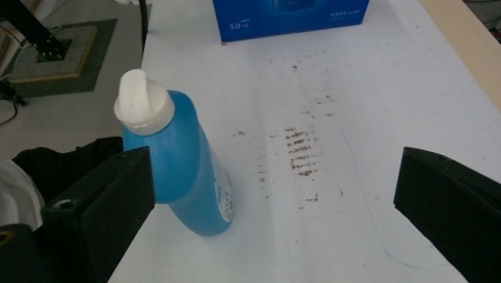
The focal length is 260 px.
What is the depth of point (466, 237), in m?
0.067
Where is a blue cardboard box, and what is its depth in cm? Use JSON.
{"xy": [251, 19], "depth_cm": 41.4}
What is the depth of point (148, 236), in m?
0.299
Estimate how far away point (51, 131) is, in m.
1.251
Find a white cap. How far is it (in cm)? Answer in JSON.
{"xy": [144, 109], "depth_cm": 14.6}
